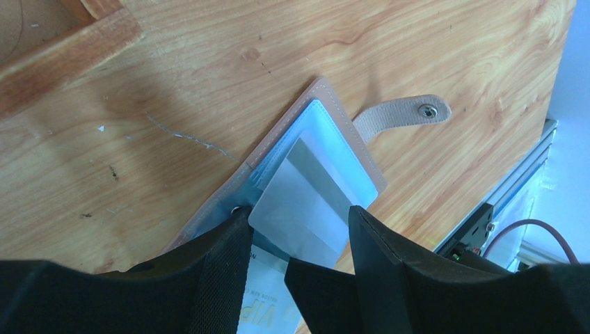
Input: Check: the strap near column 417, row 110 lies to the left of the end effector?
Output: no
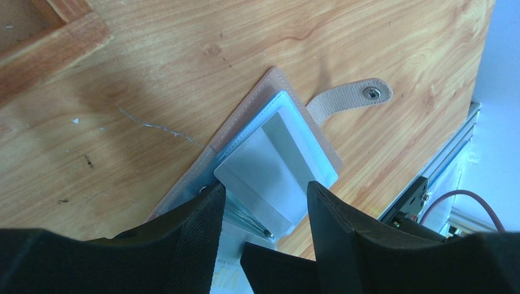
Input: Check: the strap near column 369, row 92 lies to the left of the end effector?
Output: no
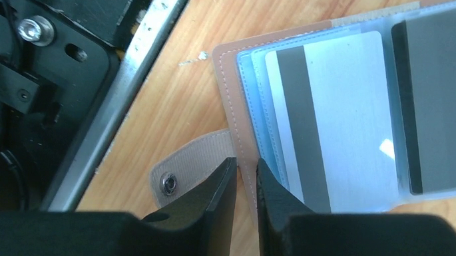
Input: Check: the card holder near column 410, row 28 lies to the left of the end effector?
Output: no
